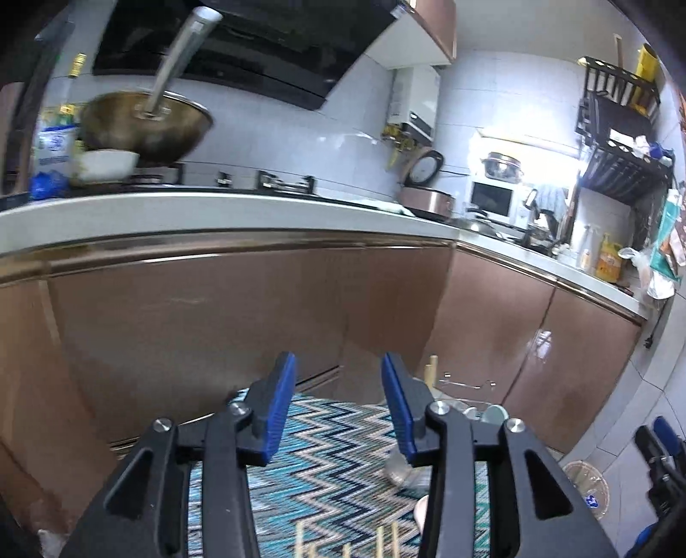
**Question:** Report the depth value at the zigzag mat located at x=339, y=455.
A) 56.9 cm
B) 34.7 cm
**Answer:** B

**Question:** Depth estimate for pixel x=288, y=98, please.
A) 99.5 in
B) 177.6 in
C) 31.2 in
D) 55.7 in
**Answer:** C

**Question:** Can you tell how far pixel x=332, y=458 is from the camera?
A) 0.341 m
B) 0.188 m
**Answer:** A

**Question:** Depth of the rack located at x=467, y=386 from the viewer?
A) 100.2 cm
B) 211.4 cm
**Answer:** A

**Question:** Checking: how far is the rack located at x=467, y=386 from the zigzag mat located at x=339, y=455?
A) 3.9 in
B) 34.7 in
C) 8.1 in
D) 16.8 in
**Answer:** B

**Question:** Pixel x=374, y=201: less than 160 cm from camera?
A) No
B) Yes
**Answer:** B

